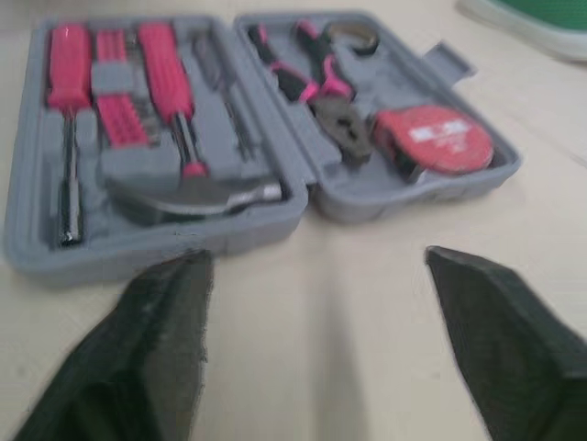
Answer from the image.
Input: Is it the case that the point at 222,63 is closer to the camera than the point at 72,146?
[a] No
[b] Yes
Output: a
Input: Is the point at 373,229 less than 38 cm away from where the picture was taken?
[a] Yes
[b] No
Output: a
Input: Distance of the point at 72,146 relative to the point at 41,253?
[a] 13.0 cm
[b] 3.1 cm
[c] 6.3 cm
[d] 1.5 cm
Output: c
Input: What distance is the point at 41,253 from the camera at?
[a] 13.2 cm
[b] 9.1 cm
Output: a
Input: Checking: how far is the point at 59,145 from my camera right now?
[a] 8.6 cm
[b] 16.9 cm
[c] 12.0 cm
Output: b
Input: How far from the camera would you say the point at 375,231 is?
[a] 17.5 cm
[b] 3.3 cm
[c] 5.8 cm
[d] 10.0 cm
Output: a
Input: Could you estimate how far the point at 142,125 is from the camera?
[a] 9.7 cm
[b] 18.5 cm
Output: b
